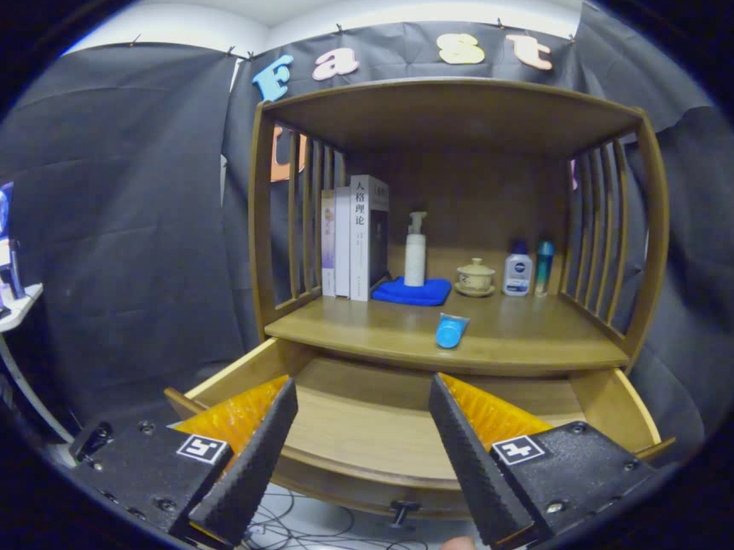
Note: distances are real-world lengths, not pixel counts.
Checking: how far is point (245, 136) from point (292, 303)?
I'd say 106.5cm.
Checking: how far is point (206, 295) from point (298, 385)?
I'd say 92.0cm.
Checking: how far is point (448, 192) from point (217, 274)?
I'd say 104.5cm.
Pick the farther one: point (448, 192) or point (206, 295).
Point (206, 295), by depth.
